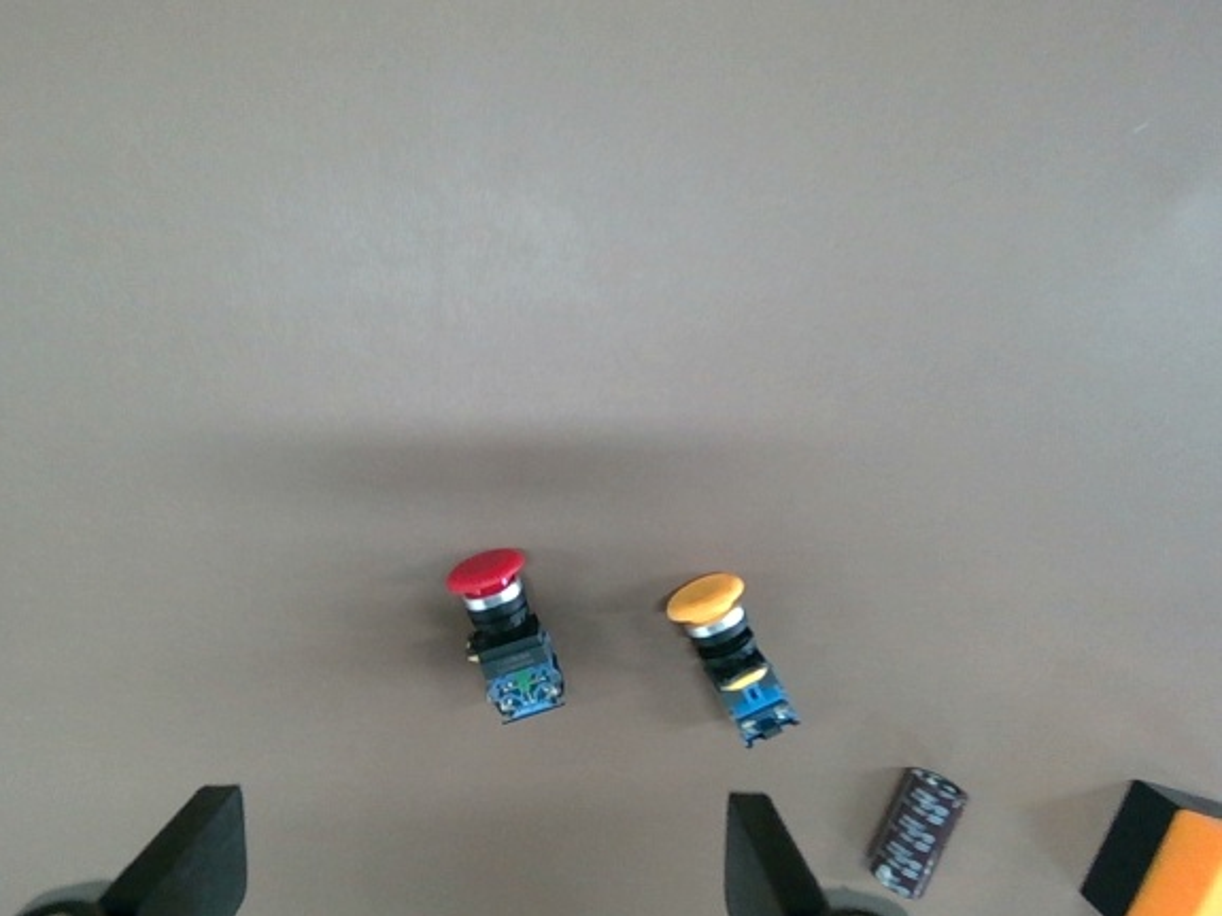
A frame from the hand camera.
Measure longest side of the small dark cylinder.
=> ~2.6 in.
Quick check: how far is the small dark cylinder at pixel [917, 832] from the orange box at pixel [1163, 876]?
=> ~5.1 in.
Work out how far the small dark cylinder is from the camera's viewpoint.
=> ~16.7 in.
